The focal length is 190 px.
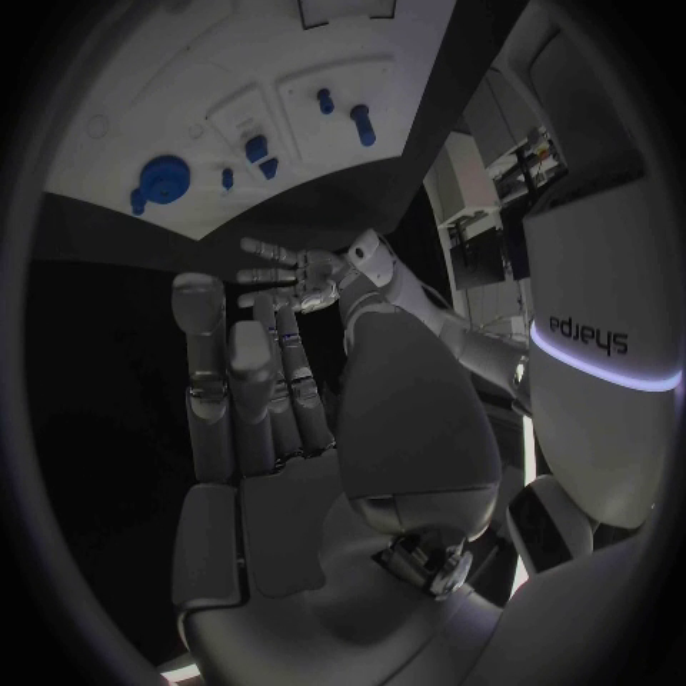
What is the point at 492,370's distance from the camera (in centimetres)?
39.8

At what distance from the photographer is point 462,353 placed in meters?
0.477

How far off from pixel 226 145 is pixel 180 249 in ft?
0.753

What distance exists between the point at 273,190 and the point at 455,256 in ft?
5.888

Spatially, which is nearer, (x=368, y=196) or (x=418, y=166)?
(x=418, y=166)

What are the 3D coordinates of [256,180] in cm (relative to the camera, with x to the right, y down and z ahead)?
(-11.7, -18.3, 22.1)

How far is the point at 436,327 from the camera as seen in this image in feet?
1.592

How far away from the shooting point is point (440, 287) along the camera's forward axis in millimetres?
1348

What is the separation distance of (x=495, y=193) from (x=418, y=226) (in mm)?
785

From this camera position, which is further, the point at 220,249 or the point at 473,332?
the point at 473,332

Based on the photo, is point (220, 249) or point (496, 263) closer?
point (220, 249)

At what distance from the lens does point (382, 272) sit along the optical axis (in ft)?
1.235

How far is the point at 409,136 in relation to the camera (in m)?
0.213

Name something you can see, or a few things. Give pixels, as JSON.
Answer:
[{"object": "knob", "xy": [162, 180]}]

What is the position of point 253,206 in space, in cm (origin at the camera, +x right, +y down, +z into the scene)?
(-14.5, -18.5, 27.7)

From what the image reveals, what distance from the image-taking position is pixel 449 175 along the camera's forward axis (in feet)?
3.491

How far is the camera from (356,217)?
1.529 ft

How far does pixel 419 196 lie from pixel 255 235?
1396 millimetres
